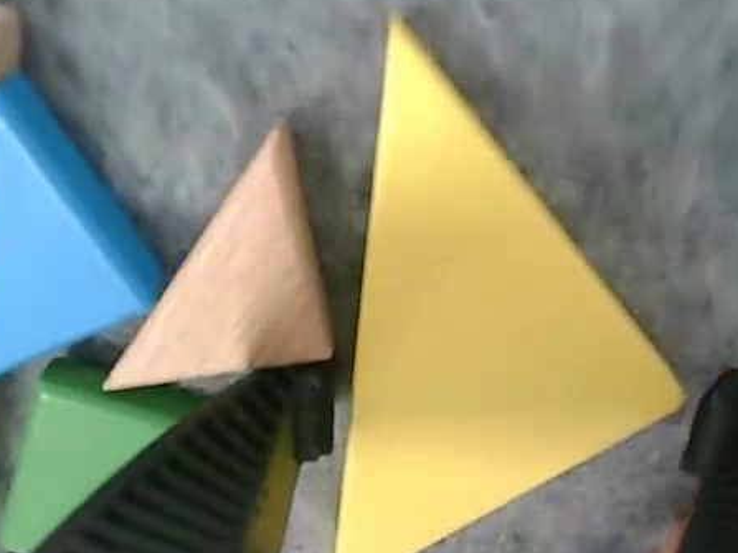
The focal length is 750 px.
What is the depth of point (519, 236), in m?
0.100
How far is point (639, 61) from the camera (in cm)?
9.4
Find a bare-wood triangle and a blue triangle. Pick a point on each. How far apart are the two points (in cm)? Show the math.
Bare-wood triangle: at (233, 281), depth ≈ 10.1 cm
Blue triangle: at (45, 248), depth ≈ 10.0 cm
Difference across the image ≈ 2.5 cm
Depth difference = 10.1 - 10.0 = 0.1 cm
Distance = sqrt(difference across the image^2 + depth difference^2) = sqrt(2.5^2 + 0.1^2) = 2.5 cm
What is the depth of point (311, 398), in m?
0.106
